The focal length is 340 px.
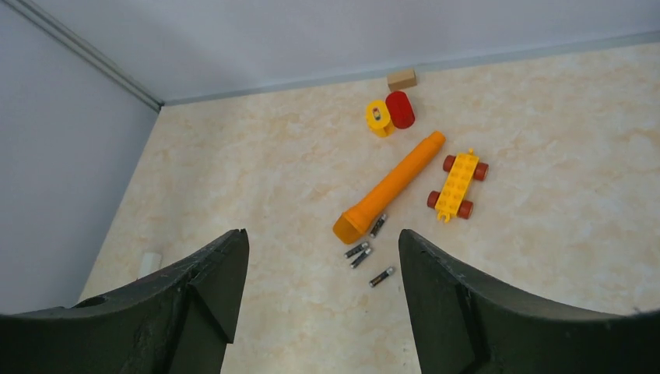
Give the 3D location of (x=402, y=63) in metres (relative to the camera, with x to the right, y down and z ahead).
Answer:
(0.144, -0.249, 0.665)

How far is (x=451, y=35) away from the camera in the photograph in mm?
587

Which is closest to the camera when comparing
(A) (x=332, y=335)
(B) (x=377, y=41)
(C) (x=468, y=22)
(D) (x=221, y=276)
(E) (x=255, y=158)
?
(D) (x=221, y=276)

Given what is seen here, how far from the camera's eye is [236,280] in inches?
5.14

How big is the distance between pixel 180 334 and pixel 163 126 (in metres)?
0.946

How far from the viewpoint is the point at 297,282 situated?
0.564m

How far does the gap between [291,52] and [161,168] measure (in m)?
0.435

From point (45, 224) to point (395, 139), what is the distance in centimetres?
79.7

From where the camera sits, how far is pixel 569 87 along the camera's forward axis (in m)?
0.515

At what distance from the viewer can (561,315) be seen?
2.39 inches

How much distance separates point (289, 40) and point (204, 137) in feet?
1.048

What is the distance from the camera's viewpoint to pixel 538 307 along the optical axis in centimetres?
6.9

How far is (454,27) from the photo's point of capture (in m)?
0.571

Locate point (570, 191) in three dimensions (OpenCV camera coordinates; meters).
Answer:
(0.329, 0.003, 0.457)

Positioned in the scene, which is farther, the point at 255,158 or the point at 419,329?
the point at 255,158

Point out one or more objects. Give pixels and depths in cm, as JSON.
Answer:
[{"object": "orange carrot toy", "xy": [390, 188], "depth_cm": 52.9}]

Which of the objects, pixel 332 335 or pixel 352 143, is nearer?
pixel 332 335

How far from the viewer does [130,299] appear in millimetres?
72
